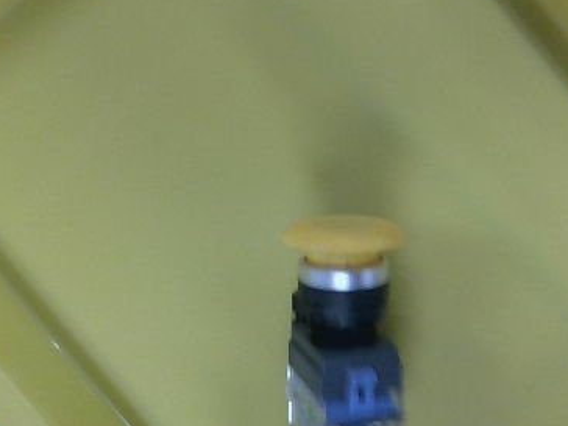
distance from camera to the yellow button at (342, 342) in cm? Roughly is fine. 23 cm
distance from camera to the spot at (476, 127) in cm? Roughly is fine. 26 cm
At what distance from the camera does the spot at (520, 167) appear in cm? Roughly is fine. 26 cm
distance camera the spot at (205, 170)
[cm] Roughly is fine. 27 cm
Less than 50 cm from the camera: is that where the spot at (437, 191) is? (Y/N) Y
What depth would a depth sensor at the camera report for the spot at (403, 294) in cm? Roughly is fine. 26 cm
